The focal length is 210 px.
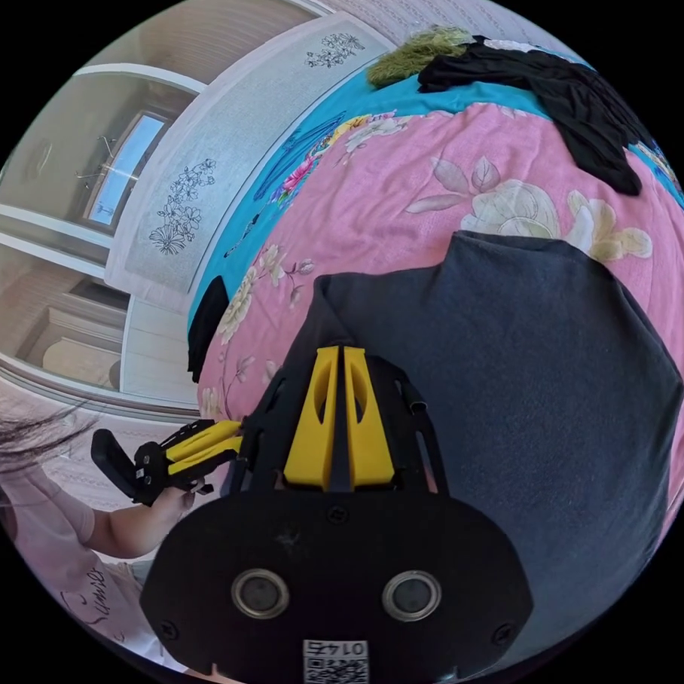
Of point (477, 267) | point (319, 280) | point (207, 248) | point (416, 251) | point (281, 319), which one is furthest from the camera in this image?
point (207, 248)

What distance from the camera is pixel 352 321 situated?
0.597 feet

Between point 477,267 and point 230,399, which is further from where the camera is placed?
point 230,399

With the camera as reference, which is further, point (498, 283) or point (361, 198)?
point (361, 198)

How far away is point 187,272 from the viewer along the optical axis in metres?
0.74

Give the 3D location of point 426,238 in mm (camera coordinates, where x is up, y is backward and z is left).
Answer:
(87, -158, -71)

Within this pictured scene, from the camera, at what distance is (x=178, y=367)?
109.9 centimetres

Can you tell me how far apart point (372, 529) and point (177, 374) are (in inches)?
60.32

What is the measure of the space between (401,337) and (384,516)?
0.12m

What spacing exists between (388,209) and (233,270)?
0.51 m

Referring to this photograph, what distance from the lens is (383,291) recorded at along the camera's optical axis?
0.17 meters

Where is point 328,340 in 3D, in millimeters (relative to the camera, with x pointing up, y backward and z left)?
(2, -189, 12)

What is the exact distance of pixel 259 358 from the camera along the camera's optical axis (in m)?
0.28

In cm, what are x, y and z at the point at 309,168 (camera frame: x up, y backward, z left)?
(42.0, -41.0, 7.7)

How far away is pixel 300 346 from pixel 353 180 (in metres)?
0.23

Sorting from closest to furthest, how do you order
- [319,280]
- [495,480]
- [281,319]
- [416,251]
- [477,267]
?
1. [495,480]
2. [477,267]
3. [416,251]
4. [319,280]
5. [281,319]

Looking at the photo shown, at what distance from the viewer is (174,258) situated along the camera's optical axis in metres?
0.68

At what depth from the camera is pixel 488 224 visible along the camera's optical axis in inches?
4.87

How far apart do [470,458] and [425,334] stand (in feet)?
0.28

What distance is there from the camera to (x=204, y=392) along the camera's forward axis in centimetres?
43.6

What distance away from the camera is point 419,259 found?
159mm

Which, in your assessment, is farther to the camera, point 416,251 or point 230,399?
point 230,399

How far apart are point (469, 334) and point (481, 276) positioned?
40mm
